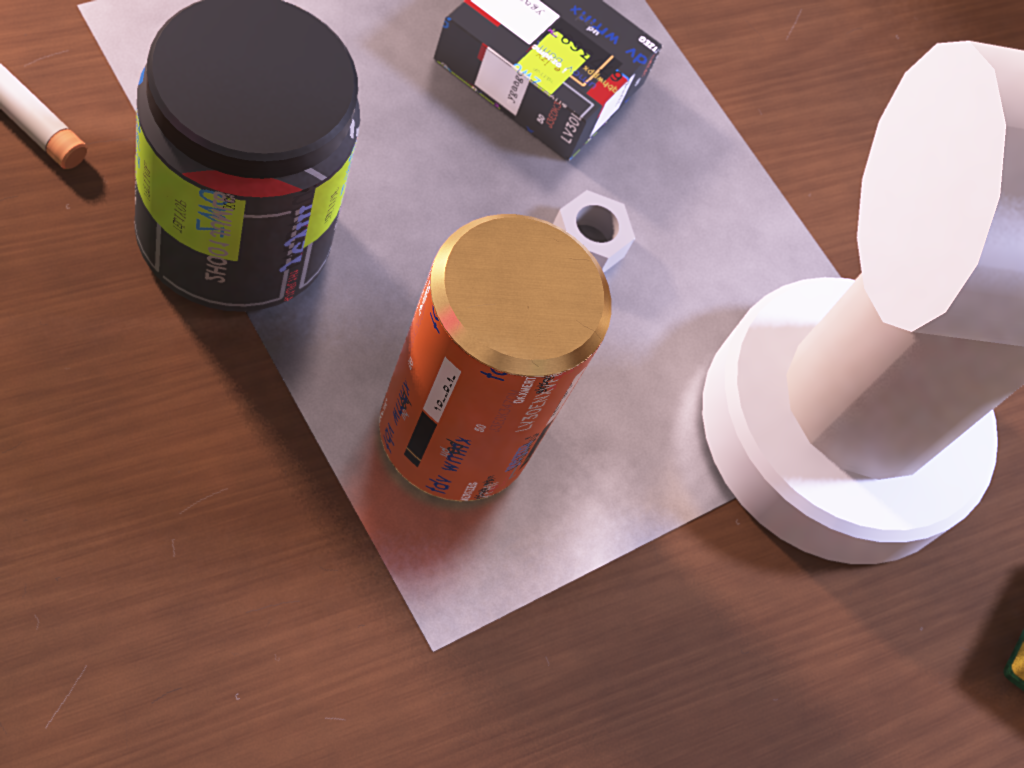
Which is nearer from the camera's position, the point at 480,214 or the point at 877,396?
the point at 877,396

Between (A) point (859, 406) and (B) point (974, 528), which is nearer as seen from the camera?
(A) point (859, 406)

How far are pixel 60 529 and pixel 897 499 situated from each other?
0.34m

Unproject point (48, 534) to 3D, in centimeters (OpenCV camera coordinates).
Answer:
(-17.7, 5.7, 54.3)

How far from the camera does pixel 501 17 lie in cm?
67.4

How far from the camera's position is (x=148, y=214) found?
1.857 feet

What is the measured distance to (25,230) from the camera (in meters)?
0.60

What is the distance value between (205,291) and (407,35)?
188 millimetres

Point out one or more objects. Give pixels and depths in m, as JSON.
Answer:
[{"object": "box", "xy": [548, 63], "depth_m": 0.668}, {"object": "nut", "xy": [602, 220], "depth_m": 0.664}]

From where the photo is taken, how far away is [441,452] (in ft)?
1.80

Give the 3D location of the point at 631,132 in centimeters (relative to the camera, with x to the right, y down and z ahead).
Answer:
(5.9, -12.4, 70.3)

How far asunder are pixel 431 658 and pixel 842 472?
19.0cm

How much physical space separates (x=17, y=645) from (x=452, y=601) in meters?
0.17

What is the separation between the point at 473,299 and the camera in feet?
1.61

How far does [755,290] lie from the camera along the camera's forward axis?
677mm

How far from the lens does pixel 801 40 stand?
2.495 ft

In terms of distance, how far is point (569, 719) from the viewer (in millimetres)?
559

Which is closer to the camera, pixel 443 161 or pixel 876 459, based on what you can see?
pixel 876 459
